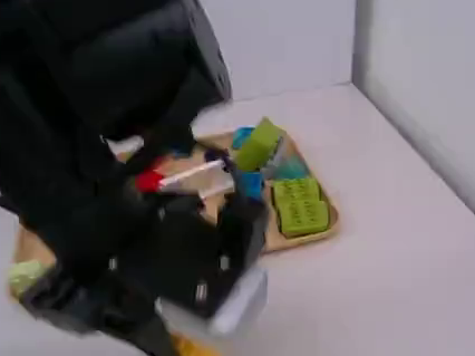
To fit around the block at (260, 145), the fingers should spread 1.5 inches.
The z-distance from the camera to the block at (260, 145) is 22.7 inches.
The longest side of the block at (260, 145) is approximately 2.9 inches.
